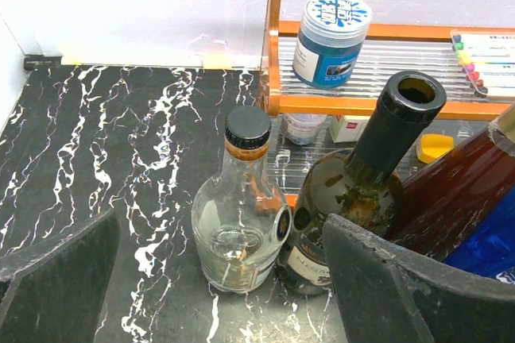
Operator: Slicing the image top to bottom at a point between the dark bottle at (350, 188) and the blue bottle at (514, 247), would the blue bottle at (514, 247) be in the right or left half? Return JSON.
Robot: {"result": "right"}
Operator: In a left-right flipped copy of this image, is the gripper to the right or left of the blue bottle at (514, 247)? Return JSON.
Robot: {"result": "right"}
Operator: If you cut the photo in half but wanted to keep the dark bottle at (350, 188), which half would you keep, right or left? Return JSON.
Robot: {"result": "right"}
